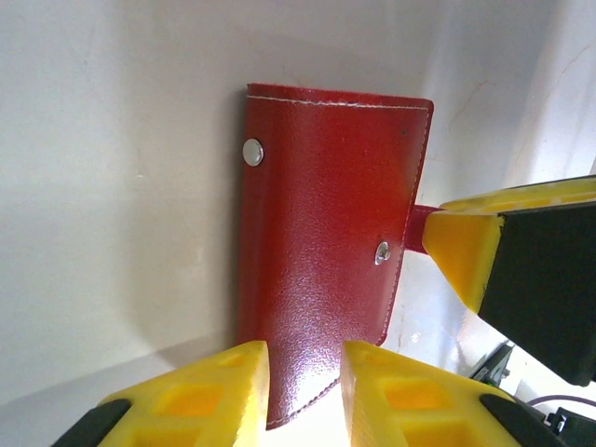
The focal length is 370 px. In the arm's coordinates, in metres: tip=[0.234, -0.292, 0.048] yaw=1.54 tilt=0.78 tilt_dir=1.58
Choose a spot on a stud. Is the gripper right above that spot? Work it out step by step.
Stud: pixel (381, 251)
Going straight down, the gripper lands at: (262, 328)
Error right in the picture ≈ 0.054 m
Error up in the picture ≈ 0.006 m
Picture right, in the arm's axes = (cos(yaw), sin(yaw)) = (cos(1.54), sin(1.54)) = (0.031, 1.000)
Picture up, in the arm's axes = (-sin(yaw), cos(yaw)) = (-1.000, 0.031)
Move = error right × picture right + error up × picture up = 0.054 × (0.031, 1.000) + 0.006 × (-1.000, 0.031) = (-0.004, 0.054) m
New position = tip + move = (0.234, -0.292) + (-0.004, 0.054) = (0.230, -0.238) m
Length of the move = √((-0.004)² + 0.054²) = 0.054 m
Lined up (within 0.02 m)? 0.054 ≥ 0.02, so no
